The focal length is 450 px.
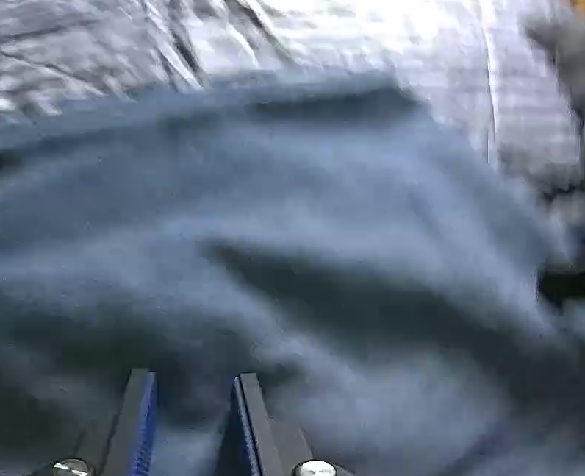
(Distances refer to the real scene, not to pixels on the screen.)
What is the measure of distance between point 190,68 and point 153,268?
0.15 m

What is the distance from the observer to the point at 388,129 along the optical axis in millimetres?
236

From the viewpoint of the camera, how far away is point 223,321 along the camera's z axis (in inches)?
5.70

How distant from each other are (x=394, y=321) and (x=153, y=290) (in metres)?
0.09

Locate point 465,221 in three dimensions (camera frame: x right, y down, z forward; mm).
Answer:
(82, -8, 202)

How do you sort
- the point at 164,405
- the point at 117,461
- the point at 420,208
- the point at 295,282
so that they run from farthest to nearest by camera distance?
the point at 420,208 → the point at 295,282 → the point at 164,405 → the point at 117,461

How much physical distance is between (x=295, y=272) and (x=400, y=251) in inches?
1.82

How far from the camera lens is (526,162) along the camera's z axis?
268mm

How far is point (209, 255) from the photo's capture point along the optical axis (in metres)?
0.16

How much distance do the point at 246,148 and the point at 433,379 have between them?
124 millimetres

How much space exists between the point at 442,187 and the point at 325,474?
166 mm

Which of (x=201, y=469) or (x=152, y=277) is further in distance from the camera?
(x=152, y=277)

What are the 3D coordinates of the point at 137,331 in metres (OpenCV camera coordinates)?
(-0.049, 0.030, 0.137)

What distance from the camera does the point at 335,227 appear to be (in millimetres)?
182

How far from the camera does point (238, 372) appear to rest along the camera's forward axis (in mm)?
138

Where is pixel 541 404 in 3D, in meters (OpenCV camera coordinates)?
(0.106, 0.064, 0.157)

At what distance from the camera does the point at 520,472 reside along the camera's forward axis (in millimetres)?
139

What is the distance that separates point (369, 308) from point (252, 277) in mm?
44

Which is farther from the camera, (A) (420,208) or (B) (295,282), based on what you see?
(A) (420,208)

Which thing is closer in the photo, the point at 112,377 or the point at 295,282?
the point at 112,377

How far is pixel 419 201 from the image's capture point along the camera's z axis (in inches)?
8.01

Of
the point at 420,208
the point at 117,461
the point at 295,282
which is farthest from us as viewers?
the point at 420,208

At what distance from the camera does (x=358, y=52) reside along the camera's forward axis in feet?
0.99
